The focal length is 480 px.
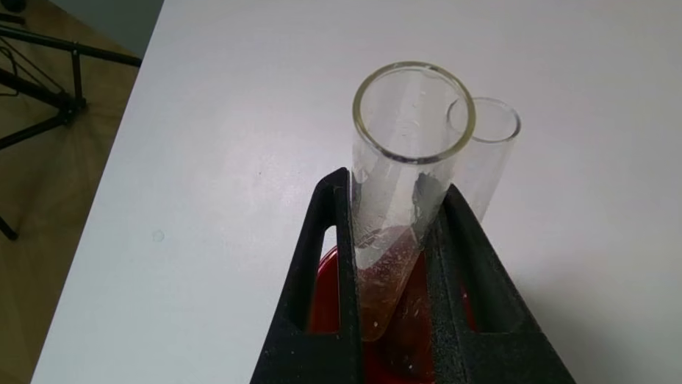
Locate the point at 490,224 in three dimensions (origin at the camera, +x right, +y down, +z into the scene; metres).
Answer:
(0.086, 0.019, 0.271)

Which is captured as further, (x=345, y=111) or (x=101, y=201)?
(x=101, y=201)

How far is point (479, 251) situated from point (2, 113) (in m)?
1.812

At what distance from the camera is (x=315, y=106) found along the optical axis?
0.320 m

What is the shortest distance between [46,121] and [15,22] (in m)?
0.449

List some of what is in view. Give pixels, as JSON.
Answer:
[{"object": "emptied test tube", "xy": [404, 184]}]

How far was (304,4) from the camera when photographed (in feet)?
1.116

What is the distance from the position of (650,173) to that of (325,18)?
22.4cm

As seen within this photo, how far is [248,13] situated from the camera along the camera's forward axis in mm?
352

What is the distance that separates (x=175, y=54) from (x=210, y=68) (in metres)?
0.035

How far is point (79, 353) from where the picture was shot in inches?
13.05

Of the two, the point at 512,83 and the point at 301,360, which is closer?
the point at 301,360

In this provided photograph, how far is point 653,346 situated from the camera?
23.6cm

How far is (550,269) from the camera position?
258 mm

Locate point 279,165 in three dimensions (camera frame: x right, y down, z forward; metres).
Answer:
(-0.041, -0.017, 0.317)

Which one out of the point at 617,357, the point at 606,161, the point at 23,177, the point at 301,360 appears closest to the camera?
the point at 301,360

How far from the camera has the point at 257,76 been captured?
0.338 m

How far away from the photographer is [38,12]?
157.0cm
